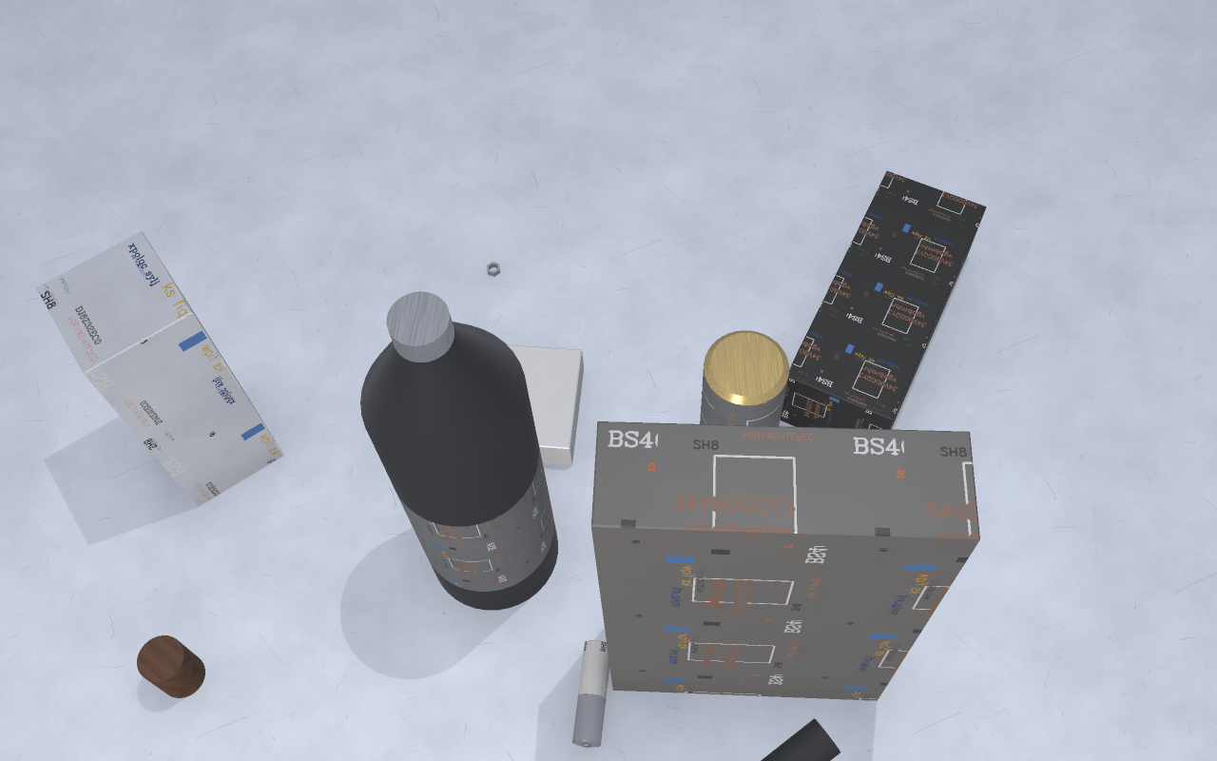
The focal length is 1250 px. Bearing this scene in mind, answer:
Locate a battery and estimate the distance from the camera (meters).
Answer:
(591, 694), 0.794 meters

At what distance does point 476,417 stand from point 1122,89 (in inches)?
27.06

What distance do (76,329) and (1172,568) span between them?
71.5 cm

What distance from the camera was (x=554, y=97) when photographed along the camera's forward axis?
1.049m

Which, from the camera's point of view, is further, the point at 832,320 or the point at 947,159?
the point at 947,159

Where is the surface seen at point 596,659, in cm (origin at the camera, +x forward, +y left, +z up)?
(80.5, 0.8, -18.0)

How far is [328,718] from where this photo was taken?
2.662 ft

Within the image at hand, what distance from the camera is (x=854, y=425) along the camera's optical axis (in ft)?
2.803

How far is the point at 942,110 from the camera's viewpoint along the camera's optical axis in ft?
3.371

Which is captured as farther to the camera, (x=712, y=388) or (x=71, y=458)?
(x=71, y=458)

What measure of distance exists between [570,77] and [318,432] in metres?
0.377

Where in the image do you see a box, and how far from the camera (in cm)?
[775, 553], 57.2 cm

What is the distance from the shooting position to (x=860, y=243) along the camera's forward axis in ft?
2.916

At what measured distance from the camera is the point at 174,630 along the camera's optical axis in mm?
843

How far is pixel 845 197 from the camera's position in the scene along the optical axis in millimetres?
990

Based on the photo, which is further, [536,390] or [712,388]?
[536,390]

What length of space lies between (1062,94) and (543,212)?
0.441 meters

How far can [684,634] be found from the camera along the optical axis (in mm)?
693

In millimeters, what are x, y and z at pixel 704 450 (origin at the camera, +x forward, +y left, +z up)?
(569, -44, -32)
